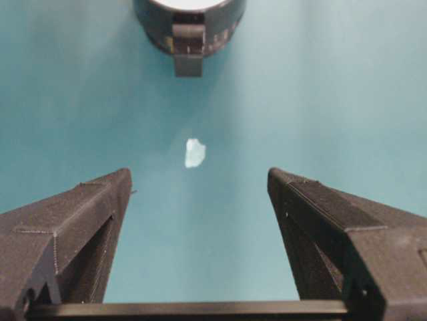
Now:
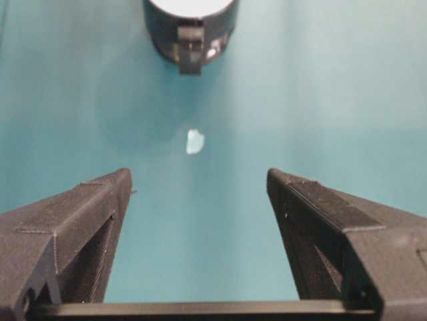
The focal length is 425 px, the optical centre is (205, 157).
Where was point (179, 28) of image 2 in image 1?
[174, 25]
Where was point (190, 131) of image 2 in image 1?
[189, 141]
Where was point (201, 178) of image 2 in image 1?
[201, 196]
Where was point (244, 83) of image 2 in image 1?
[253, 80]
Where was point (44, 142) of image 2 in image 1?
[20, 153]
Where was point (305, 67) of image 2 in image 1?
[325, 59]
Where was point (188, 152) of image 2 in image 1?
[187, 164]
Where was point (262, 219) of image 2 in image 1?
[271, 244]
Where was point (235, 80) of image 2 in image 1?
[242, 76]
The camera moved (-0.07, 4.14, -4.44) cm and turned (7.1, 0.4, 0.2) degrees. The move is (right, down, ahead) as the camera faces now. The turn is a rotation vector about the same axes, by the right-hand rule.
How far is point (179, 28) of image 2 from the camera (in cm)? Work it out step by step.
Same point in image 1: (174, 25)
Lens distortion: small
Without the rotation = (174, 25) rotated by (-7.1, -0.4, -0.2) degrees = (172, 81)
Parallax in y = 81 - 28 = 53 px
Pixels from centre = 81 - 157 = -76 px
Depth = (focal length · move down - pixels from centre · move ahead) / parallax = (425 · 4.14 - (-76) · (-4.44)) / 53 = (1759.5 - 337.44) / 53 = 1422.06 / 53 = 26.8 cm
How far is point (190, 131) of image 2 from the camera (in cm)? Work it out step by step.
Same point in image 1: (189, 141)
Lens distortion: small
Without the rotation = (189, 141) rotated by (-7.1, -0.4, -0.2) degrees = (186, 194)
Parallax in y = 194 - 131 = 63 px
Pixels from centre = 194 - 157 = 37 px
Depth = (focal length · move down - pixels from centre · move ahead) / parallax = (425 · 4.14 - 37 · (-4.44)) / 63 = (1759.5 - (-164.28)) / 63 = 1923.78 / 63 = 30.5 cm
